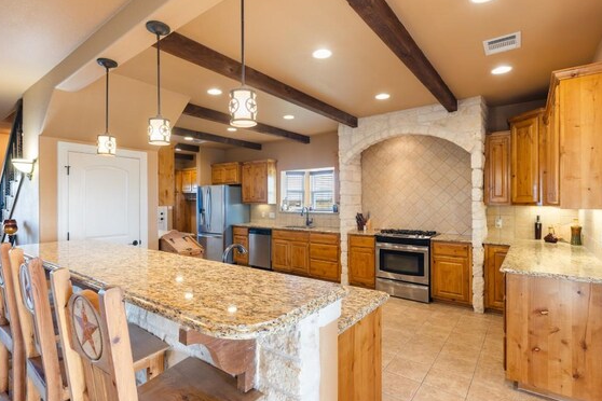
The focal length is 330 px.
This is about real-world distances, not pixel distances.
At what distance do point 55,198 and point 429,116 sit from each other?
15.2 feet

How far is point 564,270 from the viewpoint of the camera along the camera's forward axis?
8.17 ft

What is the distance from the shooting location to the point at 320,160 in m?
6.43

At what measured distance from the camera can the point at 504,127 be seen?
4.64 metres

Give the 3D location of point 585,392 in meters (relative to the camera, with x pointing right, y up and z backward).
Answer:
(1.90, -1.29, -2.31)

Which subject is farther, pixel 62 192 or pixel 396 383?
pixel 62 192

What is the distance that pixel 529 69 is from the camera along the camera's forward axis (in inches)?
133

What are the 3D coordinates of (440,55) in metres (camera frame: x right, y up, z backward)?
(1.23, 1.28, -3.01)

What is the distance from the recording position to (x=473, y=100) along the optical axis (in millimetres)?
4201

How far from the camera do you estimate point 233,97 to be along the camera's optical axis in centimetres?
170

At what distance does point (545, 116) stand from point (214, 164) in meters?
6.05

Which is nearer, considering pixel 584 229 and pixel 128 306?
pixel 128 306

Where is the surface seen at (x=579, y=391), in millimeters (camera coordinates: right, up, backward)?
(1874, -1292, -2326)

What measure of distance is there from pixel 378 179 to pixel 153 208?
3586 mm

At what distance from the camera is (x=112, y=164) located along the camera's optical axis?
395 cm

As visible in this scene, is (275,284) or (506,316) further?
(506,316)

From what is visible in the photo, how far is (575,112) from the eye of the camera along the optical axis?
234 cm

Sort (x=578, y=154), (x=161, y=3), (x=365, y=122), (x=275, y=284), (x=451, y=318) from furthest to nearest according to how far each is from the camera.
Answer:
(x=365, y=122), (x=451, y=318), (x=578, y=154), (x=161, y=3), (x=275, y=284)

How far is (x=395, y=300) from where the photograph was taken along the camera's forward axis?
4786mm

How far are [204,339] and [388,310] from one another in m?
3.75

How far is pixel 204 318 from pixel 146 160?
392 cm

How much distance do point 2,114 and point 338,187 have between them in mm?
5319

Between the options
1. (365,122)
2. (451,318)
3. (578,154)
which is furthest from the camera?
(365,122)
